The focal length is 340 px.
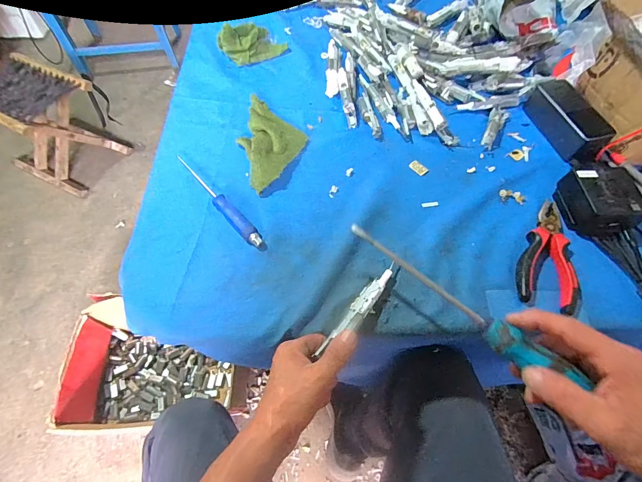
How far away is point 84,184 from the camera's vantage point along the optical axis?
124.5 centimetres

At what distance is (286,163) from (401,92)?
247 millimetres

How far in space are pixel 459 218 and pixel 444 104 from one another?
226 mm

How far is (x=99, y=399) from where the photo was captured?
85.3cm

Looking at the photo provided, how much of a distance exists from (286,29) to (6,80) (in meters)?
1.082

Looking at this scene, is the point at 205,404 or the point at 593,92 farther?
the point at 593,92

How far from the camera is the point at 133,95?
155.7cm

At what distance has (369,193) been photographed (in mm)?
466

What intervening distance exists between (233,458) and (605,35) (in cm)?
75.7

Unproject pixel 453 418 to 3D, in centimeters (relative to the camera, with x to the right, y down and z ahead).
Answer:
(17.3, 23.1, 43.8)

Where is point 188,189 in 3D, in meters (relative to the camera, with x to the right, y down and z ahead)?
(-0.178, -0.070, 0.451)

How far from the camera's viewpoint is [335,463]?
77.4cm

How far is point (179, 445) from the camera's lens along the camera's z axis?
17.28 inches

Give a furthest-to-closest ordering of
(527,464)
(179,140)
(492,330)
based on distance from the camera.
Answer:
(527,464)
(179,140)
(492,330)

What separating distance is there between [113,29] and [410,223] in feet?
6.932

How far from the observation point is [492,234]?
17.26 inches

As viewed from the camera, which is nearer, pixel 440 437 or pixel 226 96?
pixel 440 437

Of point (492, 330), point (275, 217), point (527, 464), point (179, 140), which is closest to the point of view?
point (492, 330)

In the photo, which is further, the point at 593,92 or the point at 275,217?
the point at 593,92

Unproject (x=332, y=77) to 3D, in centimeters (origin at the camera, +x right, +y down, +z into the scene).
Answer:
(1.9, -27.7, 57.0)

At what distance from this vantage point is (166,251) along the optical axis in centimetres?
40.5

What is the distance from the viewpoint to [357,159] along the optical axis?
0.499 metres

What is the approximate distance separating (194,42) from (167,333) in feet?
1.819
